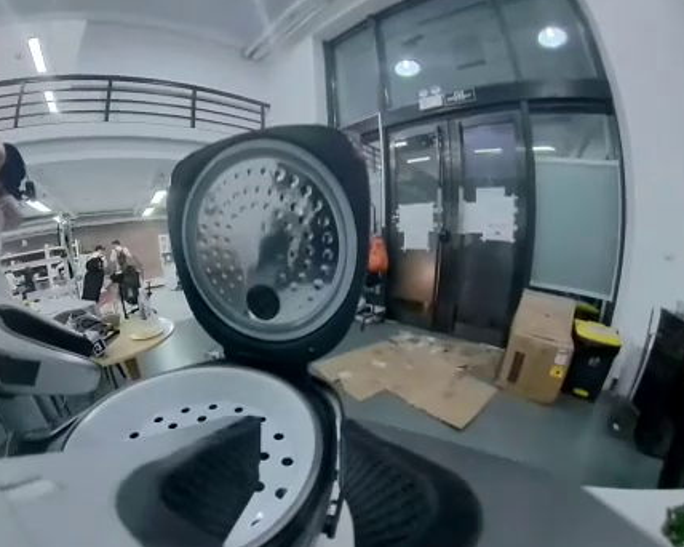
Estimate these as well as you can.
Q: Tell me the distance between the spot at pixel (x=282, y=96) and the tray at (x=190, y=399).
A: Approximately 469.1 centimeters.
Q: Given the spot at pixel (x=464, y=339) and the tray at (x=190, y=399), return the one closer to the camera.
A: Should be the tray at (x=190, y=399).
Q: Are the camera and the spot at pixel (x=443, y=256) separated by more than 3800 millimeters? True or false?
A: false
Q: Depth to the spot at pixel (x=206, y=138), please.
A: It's about 290.0 centimeters away.
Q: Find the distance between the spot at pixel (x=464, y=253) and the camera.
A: That's 258.7 centimeters.
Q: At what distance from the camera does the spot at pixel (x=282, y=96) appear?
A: Approximately 360.6 centimeters.
